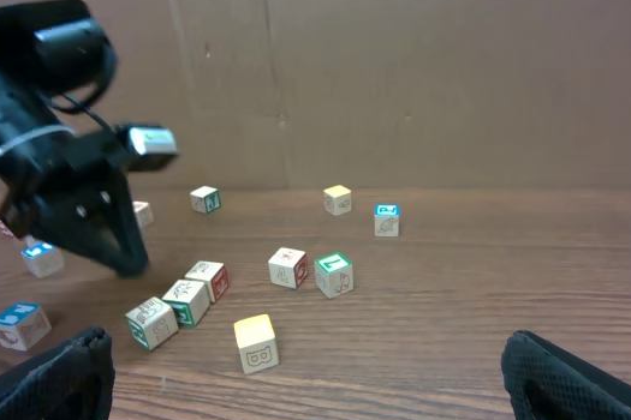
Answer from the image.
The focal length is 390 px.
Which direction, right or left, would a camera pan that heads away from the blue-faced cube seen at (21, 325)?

right

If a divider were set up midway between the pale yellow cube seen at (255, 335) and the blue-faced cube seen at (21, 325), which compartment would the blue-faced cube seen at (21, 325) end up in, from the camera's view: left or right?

left

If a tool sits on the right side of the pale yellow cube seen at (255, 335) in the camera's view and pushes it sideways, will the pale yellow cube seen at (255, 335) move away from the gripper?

yes

